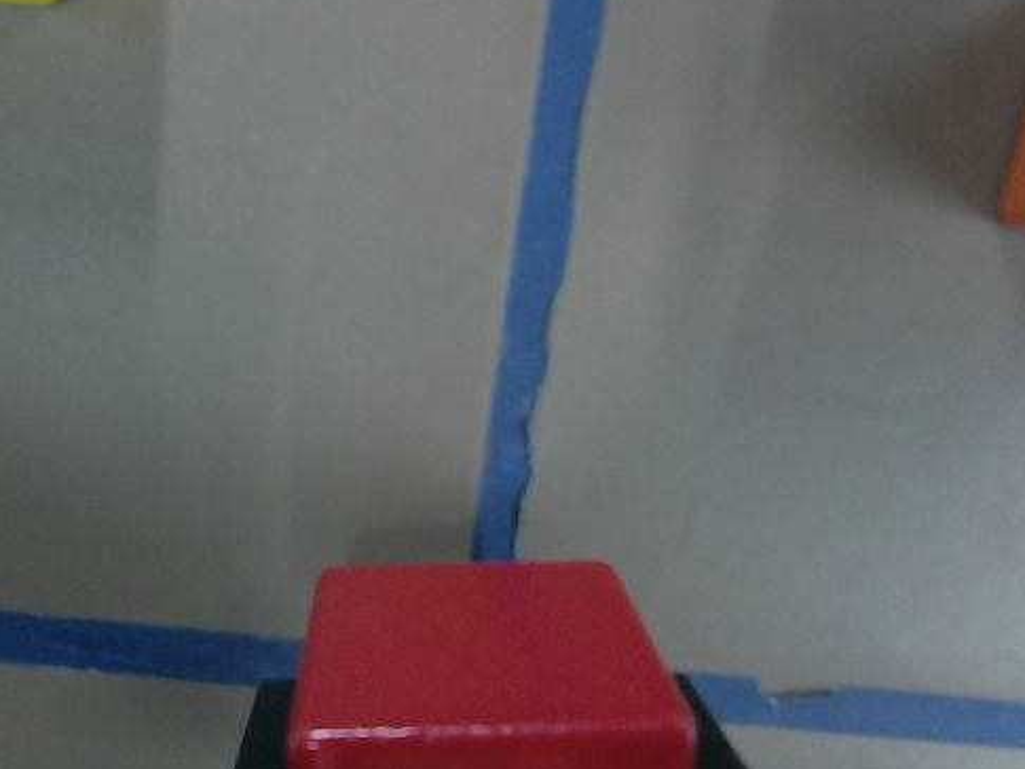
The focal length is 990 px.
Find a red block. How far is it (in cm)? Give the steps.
Location: (495, 723)
Edge pixels: (292, 723), (692, 723)
Apparent span = 692 - 292 = 400 px
True span ≈ 4.7 cm
Distance from the camera = focal length · true span / apparent span = 990 · 4.7 / 400 = 11.6 cm
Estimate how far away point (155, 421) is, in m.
0.17
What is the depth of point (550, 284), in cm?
17.2
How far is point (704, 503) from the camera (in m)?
0.18
